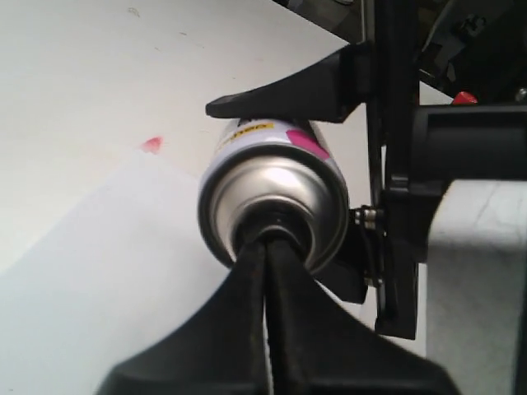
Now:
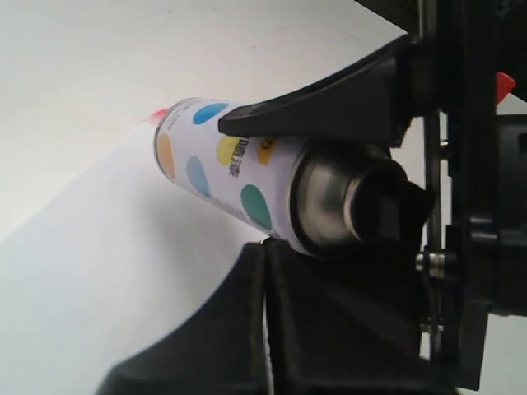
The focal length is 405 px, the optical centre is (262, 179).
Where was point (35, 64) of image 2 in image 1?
[35, 105]
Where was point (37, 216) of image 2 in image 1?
[42, 235]
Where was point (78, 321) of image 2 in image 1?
[81, 322]
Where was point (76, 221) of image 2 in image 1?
[76, 239]
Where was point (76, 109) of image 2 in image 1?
[73, 143]
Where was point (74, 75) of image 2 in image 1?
[69, 113]
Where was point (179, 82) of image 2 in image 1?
[163, 115]
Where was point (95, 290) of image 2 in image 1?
[95, 296]
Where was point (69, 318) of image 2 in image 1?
[73, 319]
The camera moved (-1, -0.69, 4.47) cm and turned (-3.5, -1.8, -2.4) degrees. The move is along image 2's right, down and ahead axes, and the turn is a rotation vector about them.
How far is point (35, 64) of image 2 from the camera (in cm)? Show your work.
Match in image 1: (35, 105)
Lens distortion: small
Without the rotation = (35, 105) rotated by (3.5, 1.8, 2.4) degrees = (52, 71)
Shift in x = 52 − 35 = 17 px
Pixels from centre = 52 − 262 = -210 px
Depth = (focal length × move right − pixels from centre × move ahead) / shift = (405 × (-1) − (-210) × 4.47) / 17 = (-405 − (-938.7)) / 17 = 533.7 / 17 = 31.4 cm
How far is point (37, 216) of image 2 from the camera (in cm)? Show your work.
Match in image 1: (42, 235)
Lens distortion: small
Without the rotation = (42, 235) rotated by (3.5, 1.8, 2.4) degrees = (58, 200)
Shift in x = 58 − 37 = 21 px
Pixels from centre = 58 − 262 = -204 px
Depth = (focal length × move right − pixels from centre × move ahead) / shift = (405 × (-1) − (-204) × 4.47) / 21 = (-405 − (-911.88)) / 21 = 506.88 / 21 = 24.1 cm
